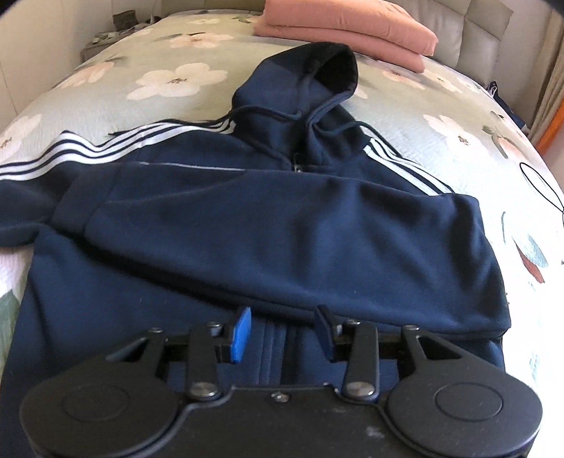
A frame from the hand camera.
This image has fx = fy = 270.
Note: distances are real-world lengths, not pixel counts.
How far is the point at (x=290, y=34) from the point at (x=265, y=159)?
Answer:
0.701 m.
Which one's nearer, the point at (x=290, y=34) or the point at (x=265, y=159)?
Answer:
The point at (x=265, y=159).
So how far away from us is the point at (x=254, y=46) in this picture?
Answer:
0.632 m.
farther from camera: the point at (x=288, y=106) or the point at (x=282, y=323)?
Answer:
The point at (x=288, y=106).
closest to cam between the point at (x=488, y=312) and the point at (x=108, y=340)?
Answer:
The point at (x=108, y=340).
